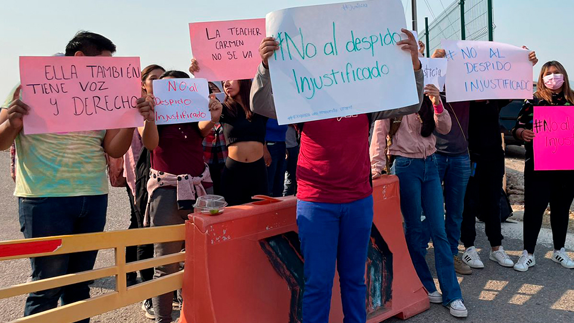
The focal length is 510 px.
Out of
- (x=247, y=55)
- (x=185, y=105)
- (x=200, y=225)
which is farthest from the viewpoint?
(x=247, y=55)

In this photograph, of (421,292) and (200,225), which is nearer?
(200,225)

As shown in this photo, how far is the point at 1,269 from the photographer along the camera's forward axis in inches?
226

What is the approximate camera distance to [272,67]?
3053 millimetres

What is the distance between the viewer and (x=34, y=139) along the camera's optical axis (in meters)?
3.04

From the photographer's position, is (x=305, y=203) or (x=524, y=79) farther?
(x=524, y=79)

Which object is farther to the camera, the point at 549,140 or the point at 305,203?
the point at 549,140

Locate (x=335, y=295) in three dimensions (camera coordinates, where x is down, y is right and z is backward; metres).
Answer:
(0.98, 0.36, -3.71)

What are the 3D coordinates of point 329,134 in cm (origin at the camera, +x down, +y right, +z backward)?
(-17, 27, -319)

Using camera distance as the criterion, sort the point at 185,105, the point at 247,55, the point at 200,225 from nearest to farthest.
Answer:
the point at 200,225 → the point at 185,105 → the point at 247,55

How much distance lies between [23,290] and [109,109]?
1095 millimetres

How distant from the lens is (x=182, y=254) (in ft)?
10.8

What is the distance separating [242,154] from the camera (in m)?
4.53

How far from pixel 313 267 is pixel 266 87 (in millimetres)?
1142

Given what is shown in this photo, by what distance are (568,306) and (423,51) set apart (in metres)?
2.59

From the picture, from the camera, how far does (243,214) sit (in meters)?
3.28

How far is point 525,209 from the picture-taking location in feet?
17.5

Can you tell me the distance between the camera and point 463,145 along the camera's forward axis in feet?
15.5

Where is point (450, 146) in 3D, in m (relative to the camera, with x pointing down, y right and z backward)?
(-0.14, 1.52, -4.68)

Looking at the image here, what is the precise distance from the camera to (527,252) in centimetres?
526

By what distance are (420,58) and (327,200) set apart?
5.11 ft

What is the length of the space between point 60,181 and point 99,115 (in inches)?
17.4

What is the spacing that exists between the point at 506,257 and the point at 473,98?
69.8 inches
